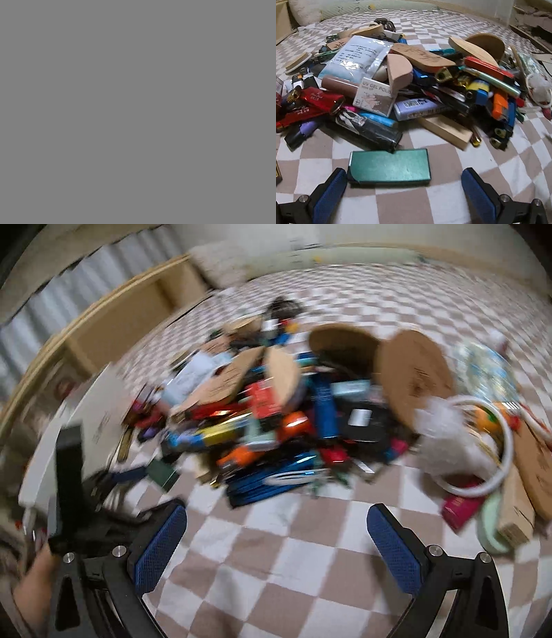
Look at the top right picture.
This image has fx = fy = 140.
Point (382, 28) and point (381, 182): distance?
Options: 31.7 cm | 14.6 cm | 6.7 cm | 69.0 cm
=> 31.7 cm
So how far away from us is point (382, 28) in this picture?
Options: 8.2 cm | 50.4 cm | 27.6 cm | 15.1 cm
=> 27.6 cm
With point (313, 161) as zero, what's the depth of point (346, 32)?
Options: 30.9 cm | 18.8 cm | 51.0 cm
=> 18.8 cm
